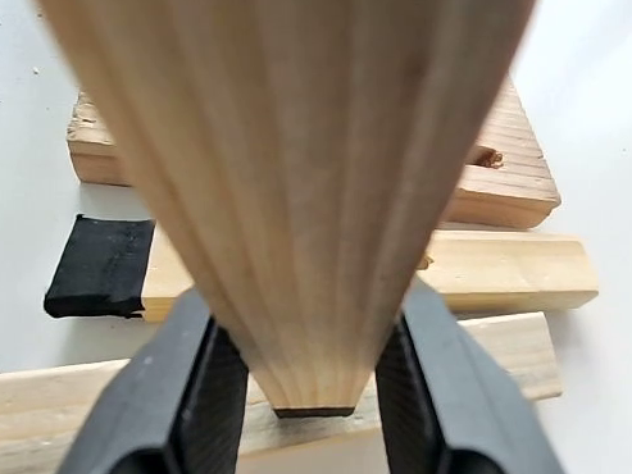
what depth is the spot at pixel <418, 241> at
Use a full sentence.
Along the camera's viewing axis, the spot at pixel <418, 241> is 5.1 centimetres out.
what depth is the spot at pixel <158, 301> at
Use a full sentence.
Along the camera's viewing axis, the spot at pixel <158, 301> is 13.1 centimetres out.
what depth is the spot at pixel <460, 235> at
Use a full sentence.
Along the camera's viewing axis, the spot at pixel <460, 235> is 16.5 centimetres out.
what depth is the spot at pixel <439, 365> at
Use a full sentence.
Along the camera's viewing axis, the spot at pixel <439, 365> is 6.0 centimetres out.
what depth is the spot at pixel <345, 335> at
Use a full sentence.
Along the camera's viewing axis, the spot at pixel <345, 335> is 6.5 centimetres out.
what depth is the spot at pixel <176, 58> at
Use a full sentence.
Along the camera's viewing axis, the spot at pixel <176, 58> is 3.5 centimetres out.
